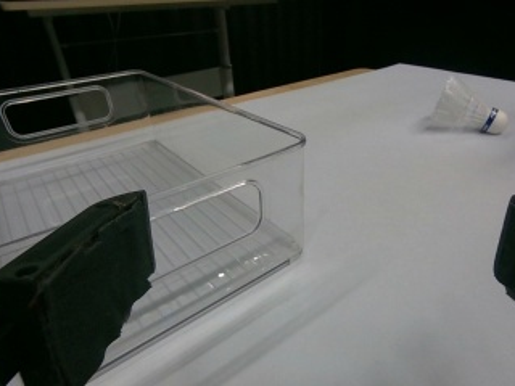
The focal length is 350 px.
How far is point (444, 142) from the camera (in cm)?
36.9
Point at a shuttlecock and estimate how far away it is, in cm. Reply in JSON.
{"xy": [467, 111], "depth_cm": 38.3}
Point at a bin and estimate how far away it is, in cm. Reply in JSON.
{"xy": [201, 219], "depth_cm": 25.4}
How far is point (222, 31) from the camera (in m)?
1.68
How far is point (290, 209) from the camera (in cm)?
19.3
